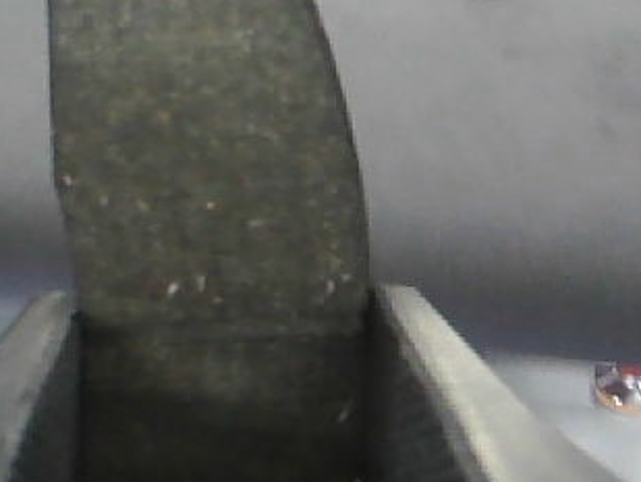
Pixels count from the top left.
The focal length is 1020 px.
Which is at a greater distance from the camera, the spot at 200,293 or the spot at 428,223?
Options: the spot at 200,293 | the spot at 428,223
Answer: the spot at 428,223
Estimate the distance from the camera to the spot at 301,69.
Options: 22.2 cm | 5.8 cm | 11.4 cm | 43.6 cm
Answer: 11.4 cm
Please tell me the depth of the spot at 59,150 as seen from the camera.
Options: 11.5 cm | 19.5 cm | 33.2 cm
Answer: 11.5 cm
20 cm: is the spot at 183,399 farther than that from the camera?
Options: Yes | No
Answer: No
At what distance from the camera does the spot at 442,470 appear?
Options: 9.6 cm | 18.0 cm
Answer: 9.6 cm
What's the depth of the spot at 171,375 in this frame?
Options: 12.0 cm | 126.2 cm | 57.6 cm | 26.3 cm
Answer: 12.0 cm
